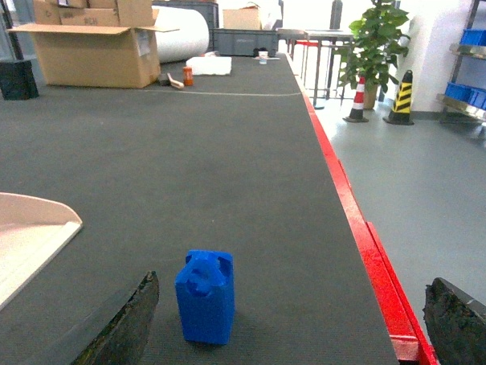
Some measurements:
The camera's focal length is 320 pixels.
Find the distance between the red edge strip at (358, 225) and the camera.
52.1 cm from the camera.
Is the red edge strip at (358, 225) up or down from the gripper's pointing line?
It's down.
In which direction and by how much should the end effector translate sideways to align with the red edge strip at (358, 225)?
My estimate is 14.8 cm right.
